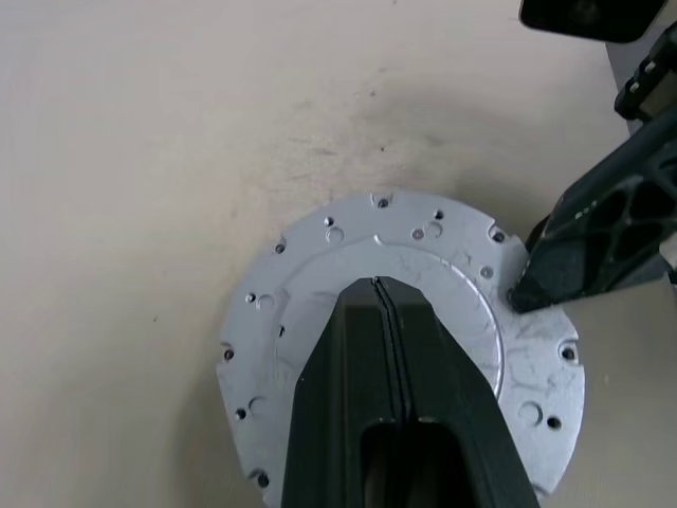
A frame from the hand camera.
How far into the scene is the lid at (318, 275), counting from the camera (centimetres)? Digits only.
11
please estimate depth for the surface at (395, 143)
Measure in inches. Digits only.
7
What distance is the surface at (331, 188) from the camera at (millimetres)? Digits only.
173
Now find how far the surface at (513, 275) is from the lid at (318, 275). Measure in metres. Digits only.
0.05
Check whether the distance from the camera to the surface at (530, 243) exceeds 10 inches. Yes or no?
no
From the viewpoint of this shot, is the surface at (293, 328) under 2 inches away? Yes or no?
no
